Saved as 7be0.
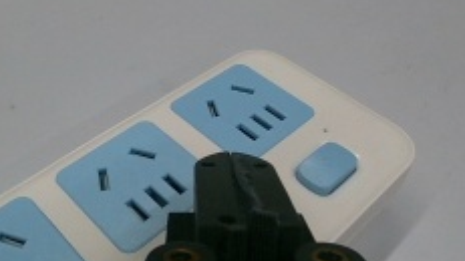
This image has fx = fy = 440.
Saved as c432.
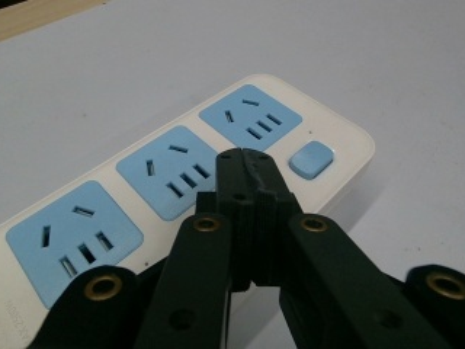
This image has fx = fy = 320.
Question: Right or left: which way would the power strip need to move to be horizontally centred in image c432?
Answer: right

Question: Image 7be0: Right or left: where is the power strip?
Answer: left

